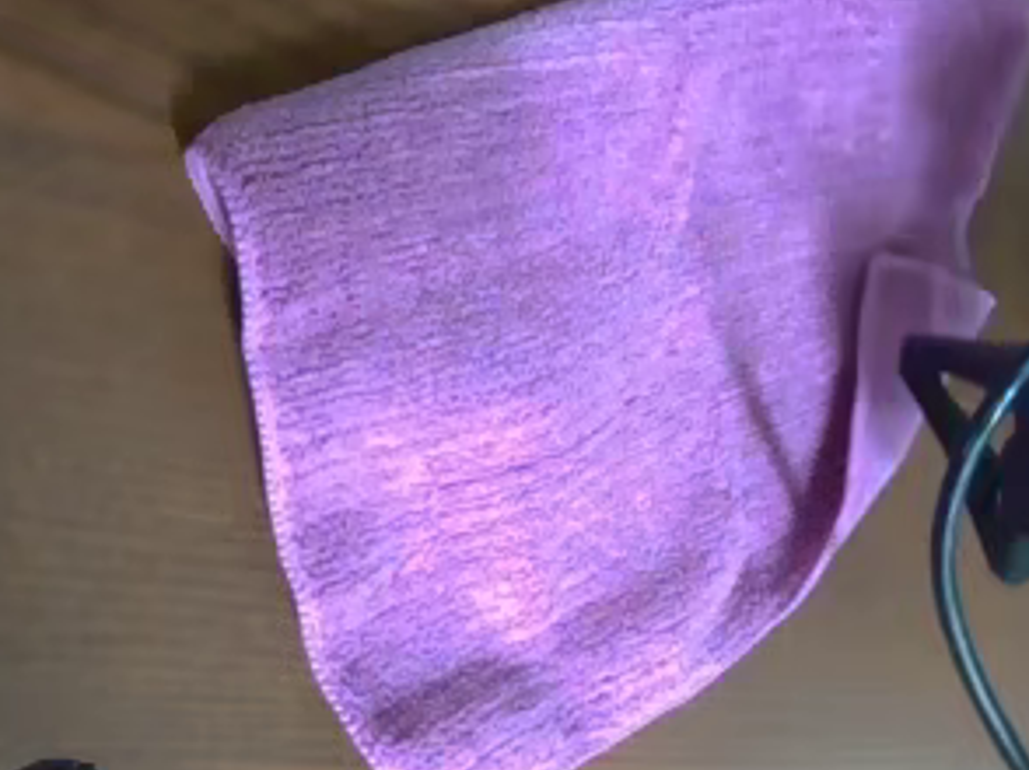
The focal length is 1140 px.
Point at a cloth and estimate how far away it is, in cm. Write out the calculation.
Pixel: (593, 229)
Opposite edges: (570, 0), (769, 624)
Apparent span = √((769 - 570)² + (624 - 0)²) = 655 px
Physical span ≈ 19.5 cm
Depth = focal length × physical span / apparent span = 1140 × 19.5 / 655 = 33.9 cm
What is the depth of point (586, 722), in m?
0.314
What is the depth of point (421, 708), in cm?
28.6
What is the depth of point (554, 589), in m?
0.312
